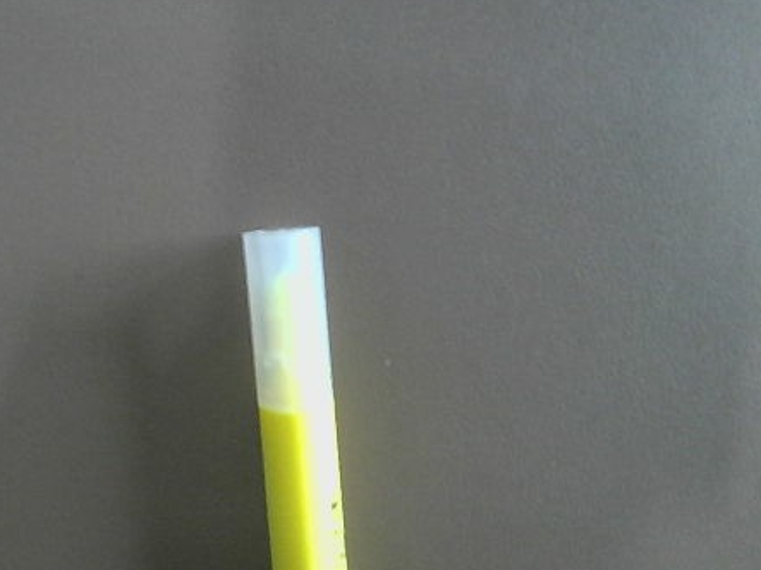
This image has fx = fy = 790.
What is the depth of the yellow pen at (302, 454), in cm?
16.4
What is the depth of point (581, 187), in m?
0.167
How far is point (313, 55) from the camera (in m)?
0.164
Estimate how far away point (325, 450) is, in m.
0.158
